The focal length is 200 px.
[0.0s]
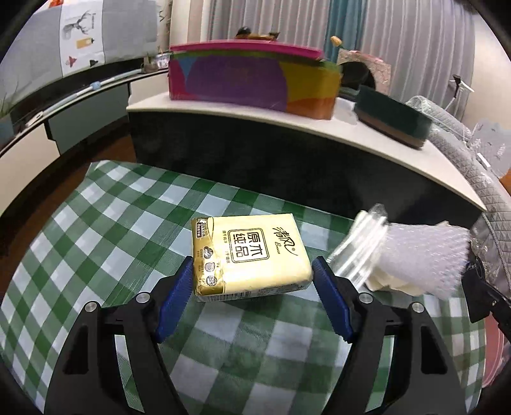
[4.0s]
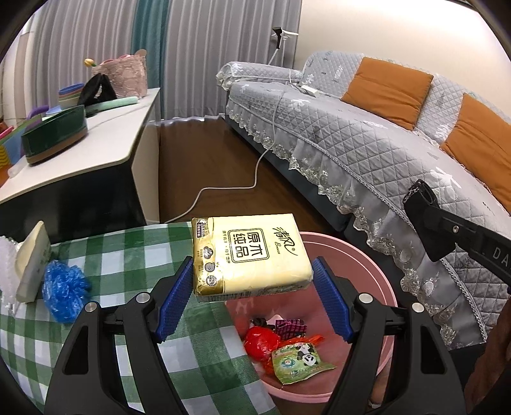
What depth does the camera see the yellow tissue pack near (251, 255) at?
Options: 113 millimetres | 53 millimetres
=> 113 millimetres
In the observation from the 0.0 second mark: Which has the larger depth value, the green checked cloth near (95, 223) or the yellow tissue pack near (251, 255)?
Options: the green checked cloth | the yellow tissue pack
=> the green checked cloth
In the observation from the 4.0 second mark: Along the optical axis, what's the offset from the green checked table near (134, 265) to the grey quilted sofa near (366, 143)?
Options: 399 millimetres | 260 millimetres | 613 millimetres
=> 260 millimetres
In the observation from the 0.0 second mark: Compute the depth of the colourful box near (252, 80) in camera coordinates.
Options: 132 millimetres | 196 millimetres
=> 196 millimetres
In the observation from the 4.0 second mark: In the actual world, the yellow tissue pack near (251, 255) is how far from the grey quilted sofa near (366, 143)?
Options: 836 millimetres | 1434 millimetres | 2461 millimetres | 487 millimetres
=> 487 millimetres
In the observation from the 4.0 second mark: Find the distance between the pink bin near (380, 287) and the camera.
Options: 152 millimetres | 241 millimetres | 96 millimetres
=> 241 millimetres
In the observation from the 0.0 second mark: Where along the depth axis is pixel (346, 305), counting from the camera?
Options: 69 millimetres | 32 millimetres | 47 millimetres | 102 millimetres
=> 69 millimetres
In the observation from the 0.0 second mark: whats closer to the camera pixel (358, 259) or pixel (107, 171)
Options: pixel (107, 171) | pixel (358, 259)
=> pixel (358, 259)
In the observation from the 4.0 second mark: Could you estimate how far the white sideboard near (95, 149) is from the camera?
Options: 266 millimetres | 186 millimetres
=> 186 millimetres
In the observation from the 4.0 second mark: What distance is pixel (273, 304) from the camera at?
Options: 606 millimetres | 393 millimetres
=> 393 millimetres
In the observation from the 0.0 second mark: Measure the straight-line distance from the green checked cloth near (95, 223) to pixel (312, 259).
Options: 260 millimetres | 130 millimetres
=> 260 millimetres
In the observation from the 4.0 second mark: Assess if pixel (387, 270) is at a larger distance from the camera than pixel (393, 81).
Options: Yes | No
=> No
